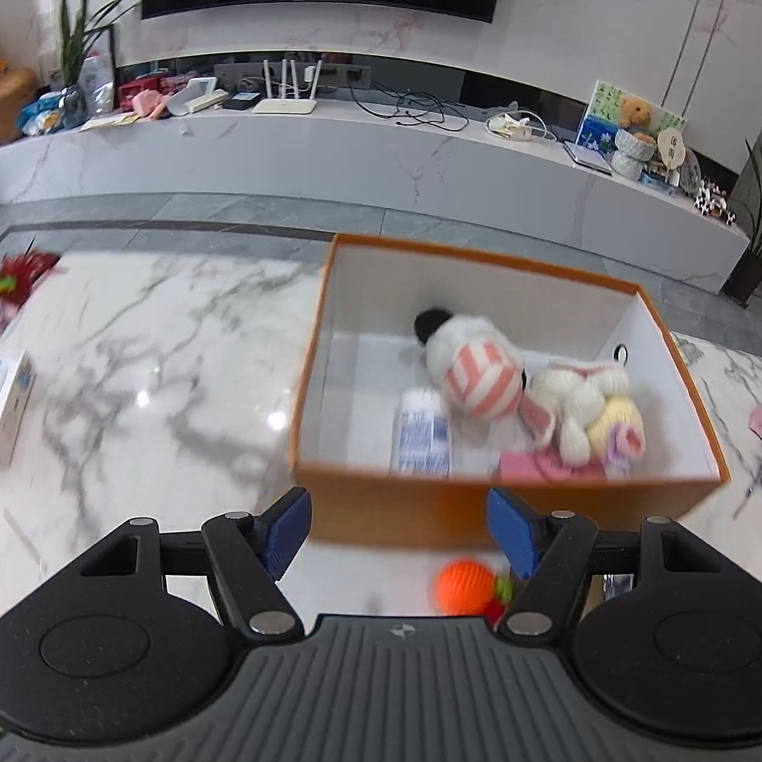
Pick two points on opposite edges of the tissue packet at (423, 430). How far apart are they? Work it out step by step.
Actual span: about 4.4 cm
Edge pixels: (394, 428), (450, 433)
Apparent span = sqrt((450 - 394)^2 + (433 - 428)^2) = 56 px
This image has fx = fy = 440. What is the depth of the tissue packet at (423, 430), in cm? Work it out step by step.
Depth = focal length * actual span / apparent span = 440 * 4.4 / 56 = 34.6 cm
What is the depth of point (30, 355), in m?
0.351
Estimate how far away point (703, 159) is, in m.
1.258
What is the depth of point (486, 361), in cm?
33.6
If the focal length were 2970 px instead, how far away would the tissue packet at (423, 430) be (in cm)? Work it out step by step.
Depth = focal length * actual span / apparent span = 2970 * 4.4 / 56 = 233.4 cm
